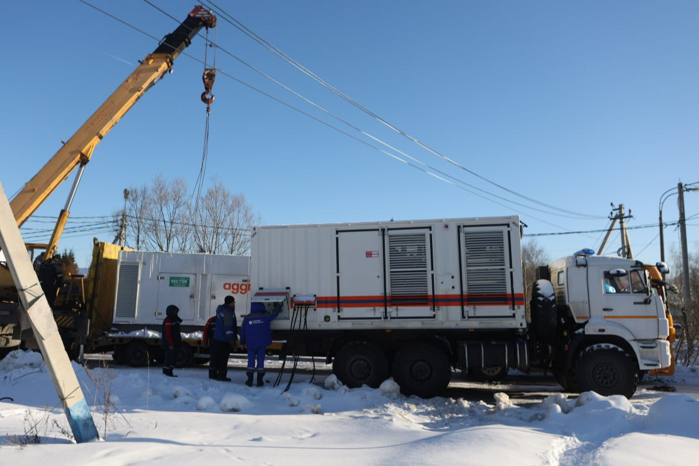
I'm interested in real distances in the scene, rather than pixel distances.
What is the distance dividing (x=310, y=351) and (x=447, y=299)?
3.17 m

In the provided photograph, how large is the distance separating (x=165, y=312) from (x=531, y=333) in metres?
10.3

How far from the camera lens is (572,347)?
34.1 feet

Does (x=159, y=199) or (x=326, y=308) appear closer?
(x=326, y=308)

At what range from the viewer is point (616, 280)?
10.7 metres

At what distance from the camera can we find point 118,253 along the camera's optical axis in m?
15.4

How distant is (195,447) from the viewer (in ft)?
18.0

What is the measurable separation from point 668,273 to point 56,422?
34.8 feet

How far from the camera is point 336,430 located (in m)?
6.75

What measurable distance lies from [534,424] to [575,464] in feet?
7.27

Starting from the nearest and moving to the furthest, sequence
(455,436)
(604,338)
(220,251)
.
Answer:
(455,436) < (604,338) < (220,251)

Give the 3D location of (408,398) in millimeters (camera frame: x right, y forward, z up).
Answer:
(1177, 10188, -3285)

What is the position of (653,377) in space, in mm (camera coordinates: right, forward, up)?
(8626, 14562, -4097)

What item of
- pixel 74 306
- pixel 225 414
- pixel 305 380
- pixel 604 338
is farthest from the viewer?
pixel 74 306

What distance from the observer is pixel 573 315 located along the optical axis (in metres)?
10.8

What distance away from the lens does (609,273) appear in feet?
35.2

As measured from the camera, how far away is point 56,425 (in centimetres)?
646

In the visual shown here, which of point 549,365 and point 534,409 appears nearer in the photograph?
point 534,409

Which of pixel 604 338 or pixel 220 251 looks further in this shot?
pixel 220 251

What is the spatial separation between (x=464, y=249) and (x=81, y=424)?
7.81 metres

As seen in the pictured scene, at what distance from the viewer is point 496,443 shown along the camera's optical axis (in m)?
5.62

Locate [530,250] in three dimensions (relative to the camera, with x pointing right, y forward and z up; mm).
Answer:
(17681, 50125, -1729)

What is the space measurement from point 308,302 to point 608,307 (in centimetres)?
623
